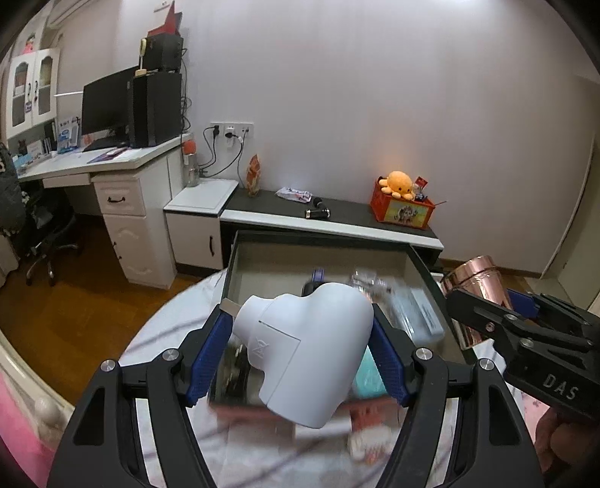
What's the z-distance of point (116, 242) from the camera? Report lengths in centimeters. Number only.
92.1
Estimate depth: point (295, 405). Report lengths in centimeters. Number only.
6.8
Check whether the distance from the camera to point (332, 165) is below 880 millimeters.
no
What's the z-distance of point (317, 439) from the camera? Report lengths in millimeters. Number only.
163
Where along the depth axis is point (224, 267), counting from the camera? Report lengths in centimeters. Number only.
121.6
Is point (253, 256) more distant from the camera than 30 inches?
no
